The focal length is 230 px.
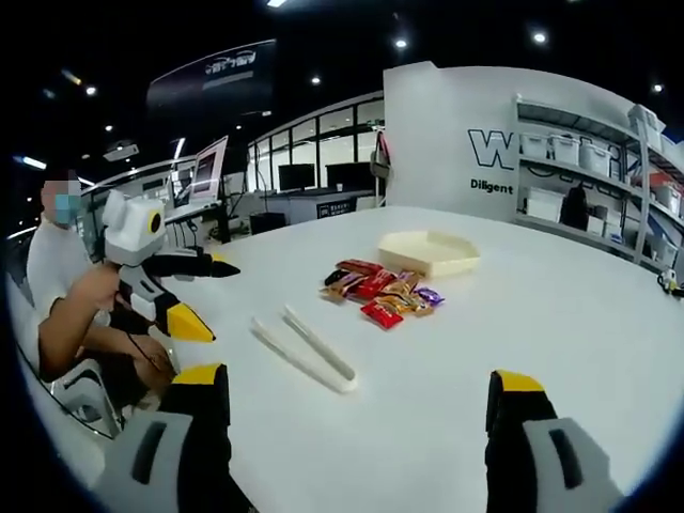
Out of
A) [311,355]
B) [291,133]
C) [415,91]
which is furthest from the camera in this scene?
[291,133]

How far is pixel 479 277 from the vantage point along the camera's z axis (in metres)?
0.359

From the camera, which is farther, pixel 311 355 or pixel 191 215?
pixel 191 215

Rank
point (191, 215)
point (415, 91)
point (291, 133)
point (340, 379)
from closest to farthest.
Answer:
point (340, 379)
point (191, 215)
point (415, 91)
point (291, 133)

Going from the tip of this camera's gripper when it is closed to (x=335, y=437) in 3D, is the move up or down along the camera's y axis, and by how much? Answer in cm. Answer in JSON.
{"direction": "down", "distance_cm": 6.3}

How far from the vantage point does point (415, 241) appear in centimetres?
51.5

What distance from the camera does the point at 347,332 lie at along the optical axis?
24.0cm

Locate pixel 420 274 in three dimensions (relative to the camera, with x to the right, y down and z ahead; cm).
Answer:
(10.8, 0.8, 36.0)

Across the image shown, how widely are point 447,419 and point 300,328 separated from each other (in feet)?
0.593

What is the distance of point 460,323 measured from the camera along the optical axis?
0.804 feet

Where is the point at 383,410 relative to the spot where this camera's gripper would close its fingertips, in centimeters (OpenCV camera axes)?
(1.0, 5.3, 2.0)

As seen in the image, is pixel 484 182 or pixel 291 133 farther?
pixel 291 133

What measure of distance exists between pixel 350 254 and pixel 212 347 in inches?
13.13

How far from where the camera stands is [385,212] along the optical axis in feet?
3.364

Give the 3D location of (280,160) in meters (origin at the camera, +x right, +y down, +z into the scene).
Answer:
(-1.709, -2.499, 4.544)

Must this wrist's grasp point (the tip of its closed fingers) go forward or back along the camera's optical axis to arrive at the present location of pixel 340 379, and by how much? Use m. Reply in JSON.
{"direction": "forward", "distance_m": 0.051}

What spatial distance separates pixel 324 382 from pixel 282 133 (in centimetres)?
545.3

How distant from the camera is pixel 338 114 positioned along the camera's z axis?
11.389 feet

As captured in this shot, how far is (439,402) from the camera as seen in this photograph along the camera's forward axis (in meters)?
0.149

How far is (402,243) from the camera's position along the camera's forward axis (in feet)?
1.634

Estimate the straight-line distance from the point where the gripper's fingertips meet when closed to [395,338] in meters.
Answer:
0.108

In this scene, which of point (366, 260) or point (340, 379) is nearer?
point (340, 379)

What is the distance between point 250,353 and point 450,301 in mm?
260

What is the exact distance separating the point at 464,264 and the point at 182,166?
5.736 metres

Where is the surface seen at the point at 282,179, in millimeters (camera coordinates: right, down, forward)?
(-922, -1156, 2606)

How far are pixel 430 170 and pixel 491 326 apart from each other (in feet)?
8.907

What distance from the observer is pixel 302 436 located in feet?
0.412
